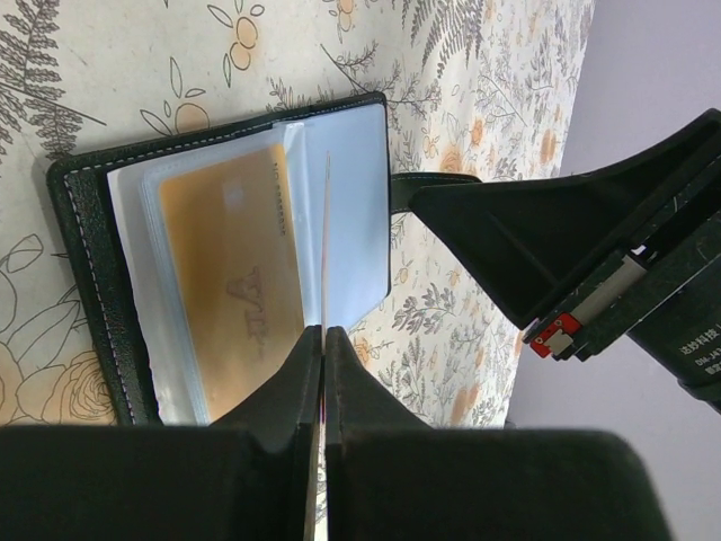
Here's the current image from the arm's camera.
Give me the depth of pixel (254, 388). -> 6.4 inches
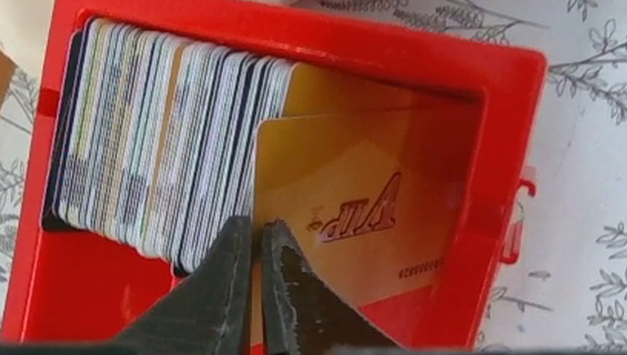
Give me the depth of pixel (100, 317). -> 7.5 inches
